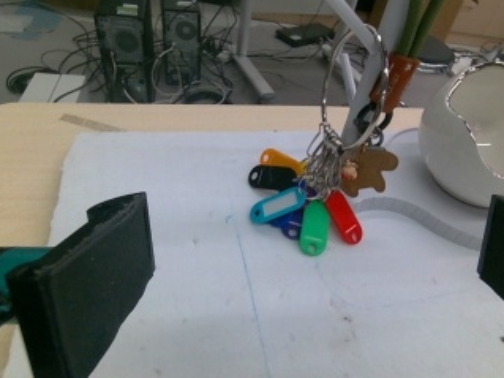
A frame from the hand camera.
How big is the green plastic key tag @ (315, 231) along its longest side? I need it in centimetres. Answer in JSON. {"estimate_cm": 4.5}
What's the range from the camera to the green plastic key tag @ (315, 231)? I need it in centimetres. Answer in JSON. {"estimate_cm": 26.8}
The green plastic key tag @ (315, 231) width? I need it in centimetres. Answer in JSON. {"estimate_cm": 2.0}
